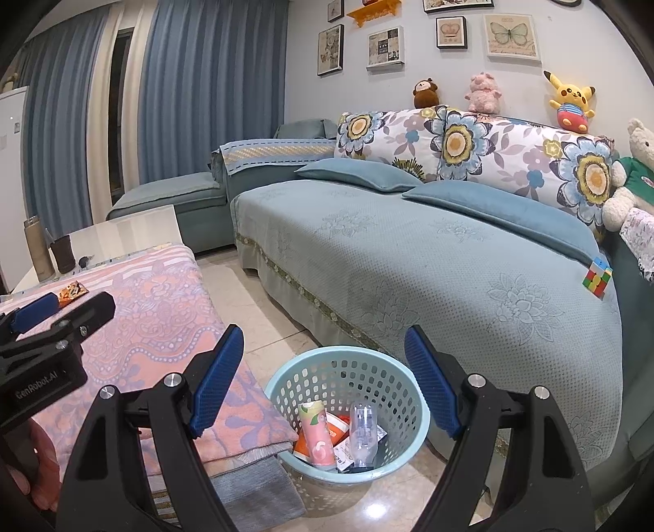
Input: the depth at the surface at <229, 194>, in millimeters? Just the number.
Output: 1186
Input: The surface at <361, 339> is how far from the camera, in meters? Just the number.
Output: 0.580
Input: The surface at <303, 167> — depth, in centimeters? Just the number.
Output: 123.1
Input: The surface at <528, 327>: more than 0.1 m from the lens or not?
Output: Yes
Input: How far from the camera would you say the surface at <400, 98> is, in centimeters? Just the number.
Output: 121.4
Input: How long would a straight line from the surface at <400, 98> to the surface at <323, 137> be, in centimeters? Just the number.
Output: 69.0
